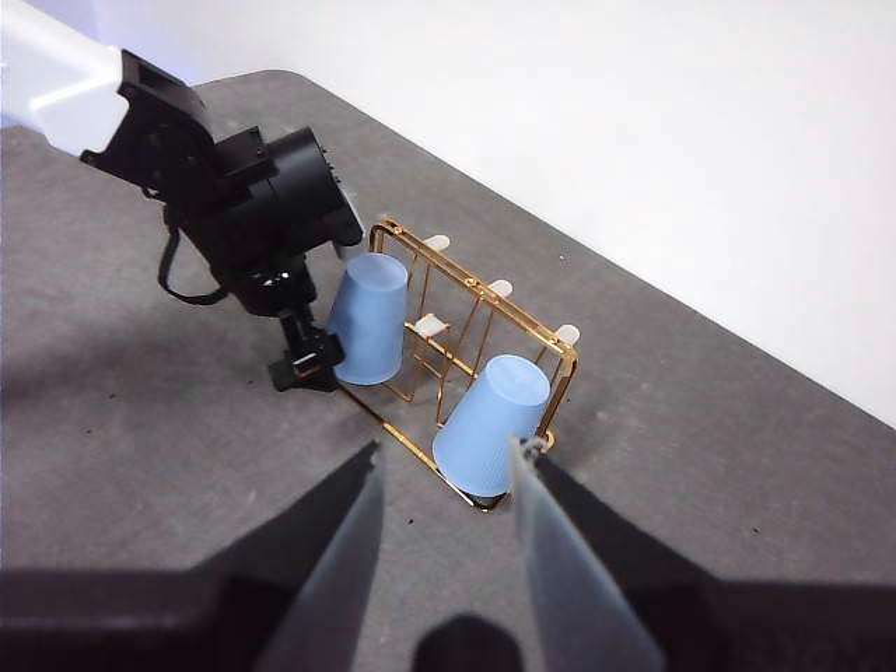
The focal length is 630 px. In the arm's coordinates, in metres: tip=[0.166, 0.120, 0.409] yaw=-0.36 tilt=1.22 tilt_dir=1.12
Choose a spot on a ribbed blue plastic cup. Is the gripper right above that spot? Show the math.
Ribbed blue plastic cup: pixel (501, 406)
Going straight down, the gripper lands: below the picture
Gap right in the picture ≈ 0.098 m
Gap up in the picture ≈ 0.246 m
Picture right, in the arm's axes = (cos(yaw), sin(yaw)) = (cos(-0.36), sin(-0.36)) = (0.936, -0.352)
Picture up, in the arm's axes = (-sin(yaw), cos(yaw)) = (0.352, 0.936)
Move = gap right · picture right + gap up · picture up = 0.098 · (0.936, -0.352) + 0.246 · (0.352, 0.936) = (0.178, 0.196) m
Target = tip + move = (0.166, 0.120) + (0.178, 0.196) = (0.344, 0.316) m
Length of the move = √(0.178² + 0.196²) = 0.265 m
Lined up (within 0.02 m)? 0.265 ≥ 0.02, so no
